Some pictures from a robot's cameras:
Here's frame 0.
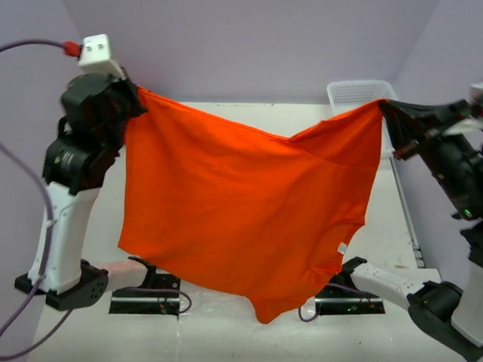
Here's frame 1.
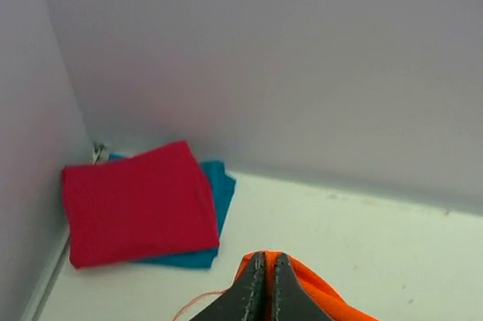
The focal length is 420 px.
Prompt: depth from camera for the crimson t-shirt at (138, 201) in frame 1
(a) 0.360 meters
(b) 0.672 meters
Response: b

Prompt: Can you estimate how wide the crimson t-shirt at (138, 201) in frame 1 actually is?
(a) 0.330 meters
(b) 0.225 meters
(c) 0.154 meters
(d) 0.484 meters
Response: b

